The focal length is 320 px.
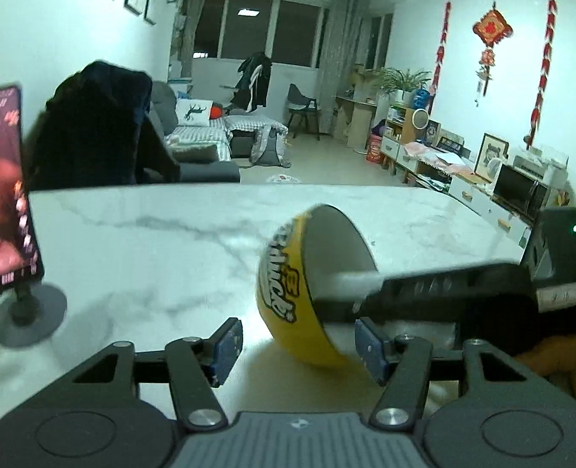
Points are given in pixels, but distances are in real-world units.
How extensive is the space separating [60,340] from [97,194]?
324 mm

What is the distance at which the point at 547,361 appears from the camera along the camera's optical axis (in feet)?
0.387

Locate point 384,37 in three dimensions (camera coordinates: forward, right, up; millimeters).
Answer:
(3887, 1377, 2913)

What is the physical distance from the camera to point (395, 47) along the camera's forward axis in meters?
3.591

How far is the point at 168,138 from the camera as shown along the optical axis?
212.0 cm

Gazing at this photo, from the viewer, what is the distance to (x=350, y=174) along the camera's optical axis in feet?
10.697

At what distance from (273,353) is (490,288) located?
0.560ft

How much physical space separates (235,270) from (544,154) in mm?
2465

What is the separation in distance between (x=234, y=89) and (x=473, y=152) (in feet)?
10.046

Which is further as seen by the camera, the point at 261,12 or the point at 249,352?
the point at 261,12

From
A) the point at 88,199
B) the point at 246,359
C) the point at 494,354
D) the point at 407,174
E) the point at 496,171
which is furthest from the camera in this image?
the point at 407,174

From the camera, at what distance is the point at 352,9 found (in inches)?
160.82

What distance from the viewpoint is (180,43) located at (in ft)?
12.592

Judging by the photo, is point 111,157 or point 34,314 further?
point 111,157

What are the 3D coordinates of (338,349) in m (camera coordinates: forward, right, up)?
(0.193, 0.032, -0.073)

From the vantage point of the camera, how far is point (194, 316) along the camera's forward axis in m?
0.266

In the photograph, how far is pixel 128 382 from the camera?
6.7cm

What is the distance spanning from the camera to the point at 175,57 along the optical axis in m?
3.804

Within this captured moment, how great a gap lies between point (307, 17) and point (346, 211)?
197.32 inches

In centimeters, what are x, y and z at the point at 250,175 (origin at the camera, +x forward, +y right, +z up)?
(280.7, -33.4, 52.7)

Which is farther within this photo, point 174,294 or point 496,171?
point 496,171

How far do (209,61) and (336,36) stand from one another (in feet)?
6.543

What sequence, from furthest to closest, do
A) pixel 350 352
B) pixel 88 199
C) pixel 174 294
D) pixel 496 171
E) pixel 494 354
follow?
pixel 496 171, pixel 88 199, pixel 174 294, pixel 350 352, pixel 494 354
